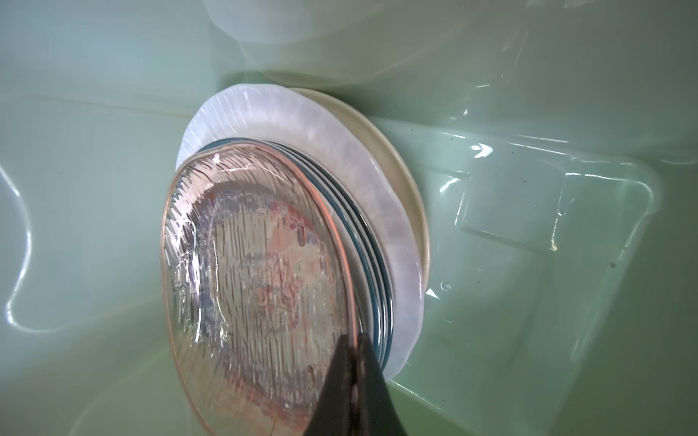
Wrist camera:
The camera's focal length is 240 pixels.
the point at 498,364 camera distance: 0.17m
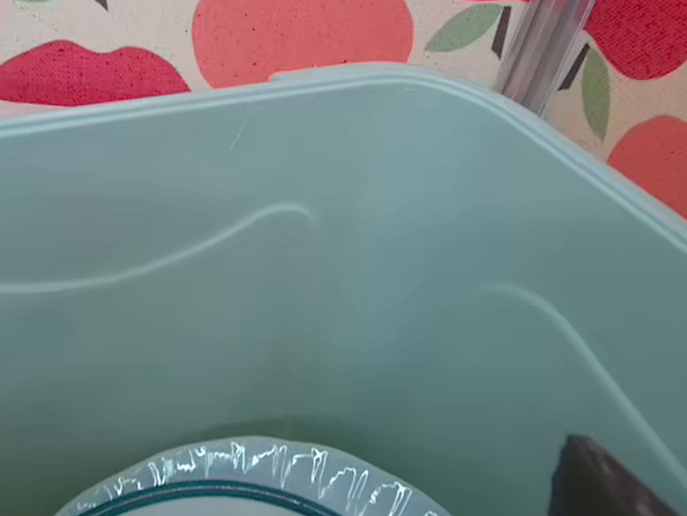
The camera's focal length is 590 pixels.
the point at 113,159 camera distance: 0.16m
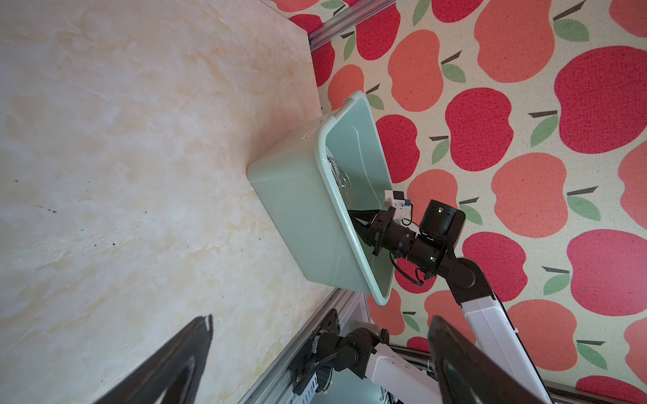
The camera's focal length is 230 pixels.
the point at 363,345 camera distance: 0.47m
